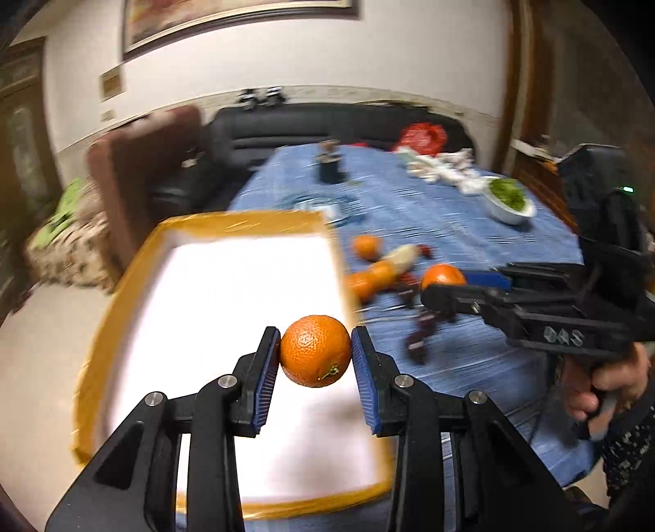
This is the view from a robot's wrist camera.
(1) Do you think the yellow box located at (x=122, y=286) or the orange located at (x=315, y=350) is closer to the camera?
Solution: the orange
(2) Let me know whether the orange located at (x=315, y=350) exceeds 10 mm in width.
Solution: yes
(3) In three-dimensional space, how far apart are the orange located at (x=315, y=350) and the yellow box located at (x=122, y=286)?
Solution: roughly 22.7 cm
